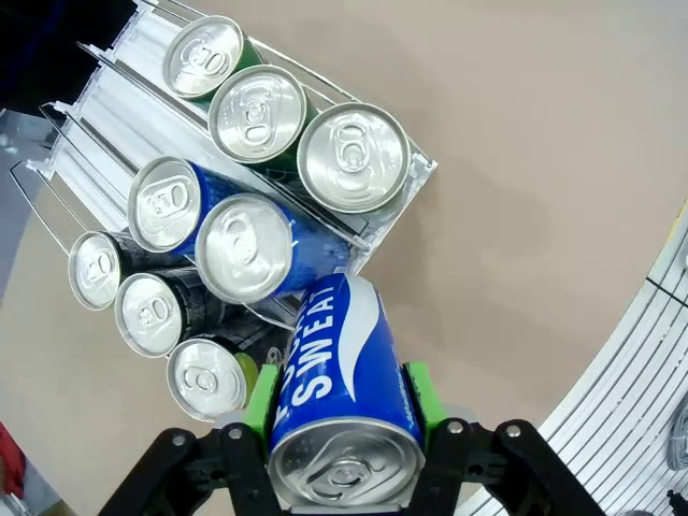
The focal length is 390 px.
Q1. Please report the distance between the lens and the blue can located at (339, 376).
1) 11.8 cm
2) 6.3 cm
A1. 1

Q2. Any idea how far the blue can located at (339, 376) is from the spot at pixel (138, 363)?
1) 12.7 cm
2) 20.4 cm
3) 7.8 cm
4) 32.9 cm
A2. 4

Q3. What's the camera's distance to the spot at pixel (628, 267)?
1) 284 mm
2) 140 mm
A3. 1

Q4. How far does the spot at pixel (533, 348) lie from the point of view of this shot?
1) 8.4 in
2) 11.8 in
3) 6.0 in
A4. 2

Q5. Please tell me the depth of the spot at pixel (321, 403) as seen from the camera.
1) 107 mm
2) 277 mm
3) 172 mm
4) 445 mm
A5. 1

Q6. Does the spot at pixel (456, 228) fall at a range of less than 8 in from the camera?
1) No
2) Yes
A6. 1

